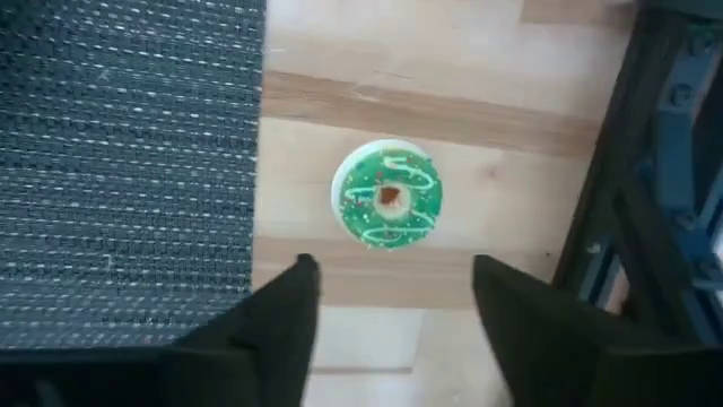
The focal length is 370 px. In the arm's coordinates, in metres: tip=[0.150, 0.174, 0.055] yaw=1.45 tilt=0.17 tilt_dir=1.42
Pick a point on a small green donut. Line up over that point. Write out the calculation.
Small green donut: at (389, 208)
Spot straight below the gripper: (367, 206)
Gap right in the picture ≈ 0.010 m
Gap up in the picture ≈ -0.002 m
Picture right, in the arm's axes = (cos(yaw), sin(yaw)) = (cos(1.45), sin(1.45)) = (0.121, 0.993)
Picture up, in the arm's axes = (-sin(yaw), cos(yaw)) = (-0.993, 0.121)
Move = gap right · picture right + gap up · picture up = 0.010 · (0.121, 0.993) + (-0.002) · (-0.993, 0.121) = (0.003, 0.010) m
Goal = tip + move = (0.150, 0.174) + (0.003, 0.010) = (0.153, 0.184) m
Distance to move = √(0.003² + 0.010²) = 0.010 m
Already lined up (within 0.02 m)? 0.010 < 0.02, so yes
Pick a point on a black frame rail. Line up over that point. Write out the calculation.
Black frame rail: at (649, 170)
Spot straight below the gripper: (367, 206)
Gap right in the picture ≈ 0.124 m
Gap up in the picture ≈ 0.014 m
Picture right, in the arm's axes = (cos(yaw), sin(yaw)) = (cos(1.45), sin(1.45)) = (0.121, 0.993)
Picture up, in the arm's axes = (-sin(yaw), cos(yaw)) = (-0.993, 0.121)
Move = gap right · picture right + gap up · picture up = 0.124 · (0.121, 0.993) + 0.014 · (-0.993, 0.121) = (0.001, 0.125) m
Goal = tip + move = (0.150, 0.174) + (0.001, 0.125) = (0.151, 0.299) m
Distance to move = √(0.001² + 0.125²) = 0.125 m
Already lined up (within 0.02 m)? 0.125 ≥ 0.02, so no
